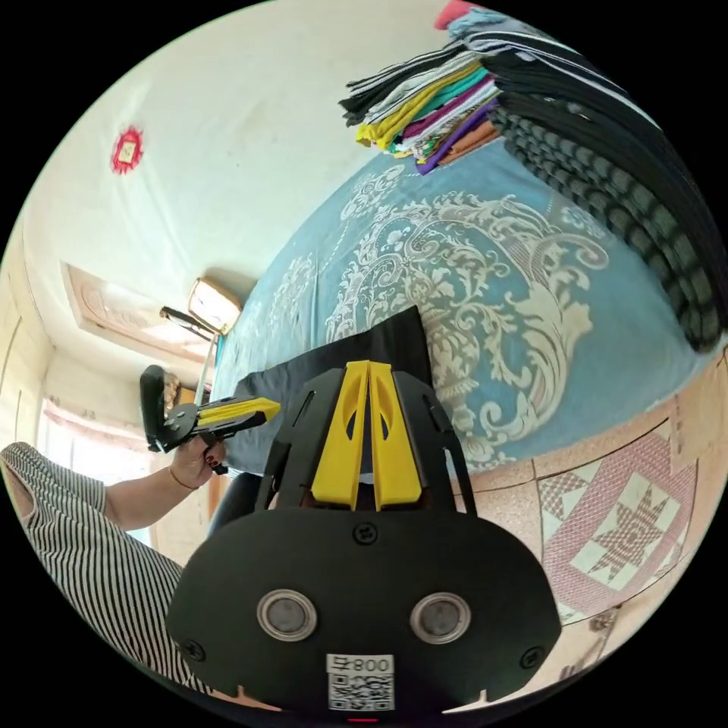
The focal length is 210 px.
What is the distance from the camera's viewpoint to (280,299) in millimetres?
770

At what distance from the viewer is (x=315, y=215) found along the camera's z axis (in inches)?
33.55

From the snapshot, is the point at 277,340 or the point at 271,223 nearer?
the point at 277,340

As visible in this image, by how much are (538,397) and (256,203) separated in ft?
4.33

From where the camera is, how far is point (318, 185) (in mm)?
777

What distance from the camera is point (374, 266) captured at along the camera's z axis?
15.75 inches

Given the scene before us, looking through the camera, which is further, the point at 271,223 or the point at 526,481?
the point at 271,223

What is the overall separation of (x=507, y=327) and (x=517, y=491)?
0.76 meters

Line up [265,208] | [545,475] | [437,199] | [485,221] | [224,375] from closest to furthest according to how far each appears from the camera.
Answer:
[485,221], [437,199], [545,475], [265,208], [224,375]

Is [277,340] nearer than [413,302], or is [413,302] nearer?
[413,302]

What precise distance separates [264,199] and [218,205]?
275 millimetres

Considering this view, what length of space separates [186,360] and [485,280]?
3168mm

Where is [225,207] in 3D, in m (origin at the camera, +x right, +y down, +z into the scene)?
(-0.748, -0.872, 0.778)

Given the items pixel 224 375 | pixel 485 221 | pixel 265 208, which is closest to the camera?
pixel 485 221

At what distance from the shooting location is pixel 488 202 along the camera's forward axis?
0.809 feet

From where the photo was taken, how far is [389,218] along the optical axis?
1.376 ft

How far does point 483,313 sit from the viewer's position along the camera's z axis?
0.22 meters

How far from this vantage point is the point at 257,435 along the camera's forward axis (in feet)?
1.74

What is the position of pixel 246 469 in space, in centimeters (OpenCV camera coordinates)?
(-36.7, 29.7, 55.0)

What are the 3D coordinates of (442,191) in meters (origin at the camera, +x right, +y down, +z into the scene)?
(0.157, -0.369, 0.327)

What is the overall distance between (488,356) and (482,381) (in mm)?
28

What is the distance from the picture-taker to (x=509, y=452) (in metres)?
0.19

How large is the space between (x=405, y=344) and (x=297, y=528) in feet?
0.84
